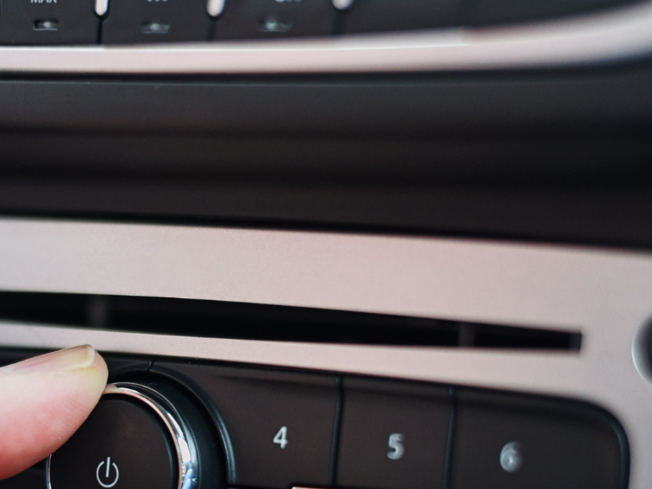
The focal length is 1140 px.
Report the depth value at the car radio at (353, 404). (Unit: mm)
About 183 mm from the camera.
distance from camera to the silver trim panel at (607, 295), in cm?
Maybe 17.3 cm.
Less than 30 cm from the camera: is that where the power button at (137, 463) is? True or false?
true
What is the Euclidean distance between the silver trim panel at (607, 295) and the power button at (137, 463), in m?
Straight line: 0.076 m.
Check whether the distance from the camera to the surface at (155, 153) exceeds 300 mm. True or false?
false
